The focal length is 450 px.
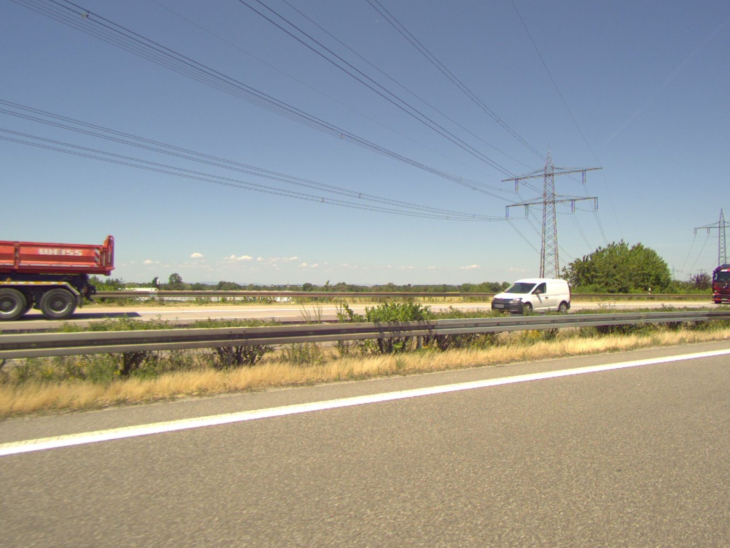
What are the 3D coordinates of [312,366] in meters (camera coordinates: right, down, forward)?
(-0.85, 1.43, 7.23)

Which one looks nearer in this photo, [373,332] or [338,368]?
[338,368]

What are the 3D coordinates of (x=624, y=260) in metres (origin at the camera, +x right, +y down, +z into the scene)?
(31.52, -1.56, 56.61)

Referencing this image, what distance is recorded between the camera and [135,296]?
695 inches

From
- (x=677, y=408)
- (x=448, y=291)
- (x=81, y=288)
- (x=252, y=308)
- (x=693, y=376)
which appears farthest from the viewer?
(x=448, y=291)

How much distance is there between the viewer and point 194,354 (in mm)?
7077

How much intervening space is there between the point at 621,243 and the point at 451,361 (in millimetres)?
63771

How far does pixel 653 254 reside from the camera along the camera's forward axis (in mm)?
59395

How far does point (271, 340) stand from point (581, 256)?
52.5 meters

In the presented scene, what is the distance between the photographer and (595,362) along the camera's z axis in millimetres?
8462

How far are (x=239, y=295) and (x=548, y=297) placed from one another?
1813cm

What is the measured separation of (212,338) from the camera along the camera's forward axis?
6.93m

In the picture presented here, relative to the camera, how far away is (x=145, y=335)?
643 centimetres

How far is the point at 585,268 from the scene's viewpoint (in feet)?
172

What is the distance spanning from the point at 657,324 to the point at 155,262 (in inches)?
683

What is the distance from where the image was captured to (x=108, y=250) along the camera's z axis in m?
16.2

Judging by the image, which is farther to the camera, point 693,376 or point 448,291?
point 448,291

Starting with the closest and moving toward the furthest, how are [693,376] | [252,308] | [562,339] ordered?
1. [693,376]
2. [562,339]
3. [252,308]

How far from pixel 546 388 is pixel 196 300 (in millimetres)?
21685

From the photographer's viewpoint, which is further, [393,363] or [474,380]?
[393,363]

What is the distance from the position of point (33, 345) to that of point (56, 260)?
11.8m

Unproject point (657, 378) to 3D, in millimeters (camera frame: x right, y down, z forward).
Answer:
(4616, 1590, 7362)

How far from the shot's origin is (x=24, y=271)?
15100mm
